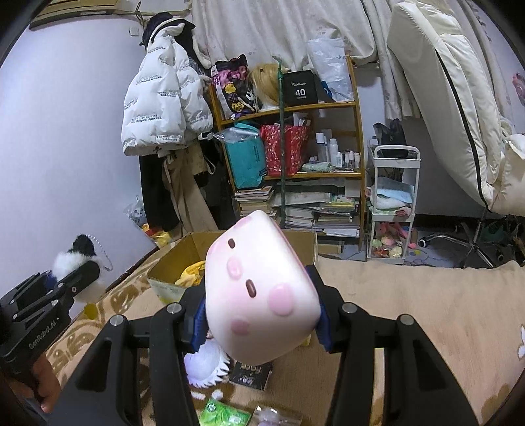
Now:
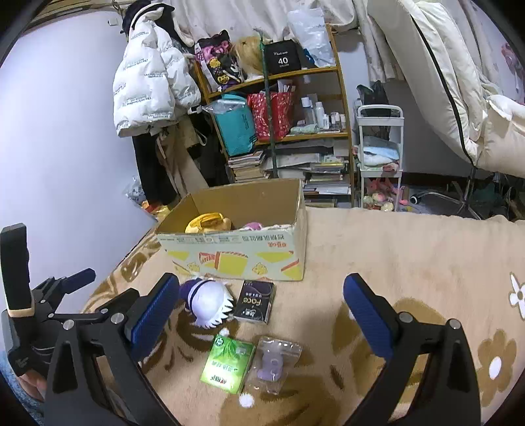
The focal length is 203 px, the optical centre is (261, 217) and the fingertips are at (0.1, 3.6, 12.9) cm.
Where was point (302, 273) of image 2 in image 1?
[308, 339]
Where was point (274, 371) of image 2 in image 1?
out of view
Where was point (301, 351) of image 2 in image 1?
[301, 421]
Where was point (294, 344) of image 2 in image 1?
[294, 414]
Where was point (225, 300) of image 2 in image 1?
[221, 363]
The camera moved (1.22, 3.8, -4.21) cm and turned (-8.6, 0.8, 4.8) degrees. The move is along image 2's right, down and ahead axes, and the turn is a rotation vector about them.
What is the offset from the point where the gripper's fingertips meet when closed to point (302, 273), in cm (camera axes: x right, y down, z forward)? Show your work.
Same point in image 1: (308, 339)
Lens distortion: too large to triangulate
Depth ≈ 30.7 cm
Right of the camera ≈ 6.4 cm
Down from the camera ≈ 8.9 cm
From the fingertips = (right, down, depth) − fingertips = (6.4, 8.9, 30.7) − (0.1, 3.6, 12.9) = (6.3, 5.3, 17.8) cm
Between the fingers? no
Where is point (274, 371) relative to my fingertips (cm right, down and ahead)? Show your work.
Same point in image 1: out of view, so can't triangulate
Depth ≈ 19.9 cm
Right of the camera ≈ 1.7 cm
Down from the camera ≈ 19.2 cm
From the fingertips = (right, down, depth) − fingertips = (1.7, 19.2, 19.9) − (0.1, 3.6, 12.9) = (1.6, 15.6, 7.0) cm
Between the fingers? no
